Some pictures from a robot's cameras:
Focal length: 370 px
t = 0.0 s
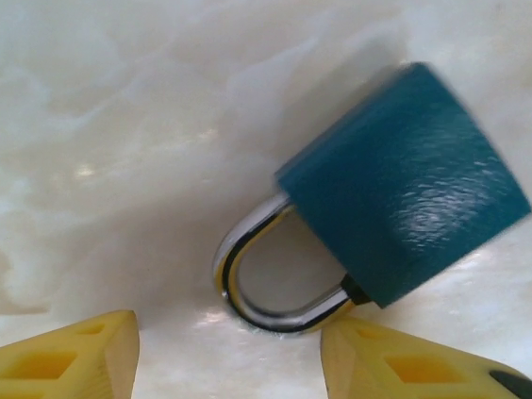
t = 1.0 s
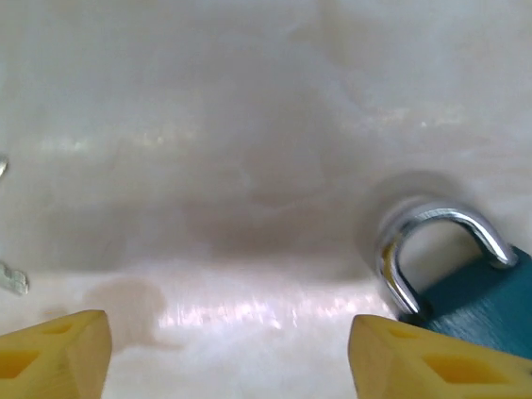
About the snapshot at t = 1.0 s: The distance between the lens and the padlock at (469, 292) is 99 millimetres.
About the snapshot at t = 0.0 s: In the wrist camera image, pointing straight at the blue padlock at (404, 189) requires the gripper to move up.
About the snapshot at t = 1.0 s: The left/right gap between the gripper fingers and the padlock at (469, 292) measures 65 millimetres right.
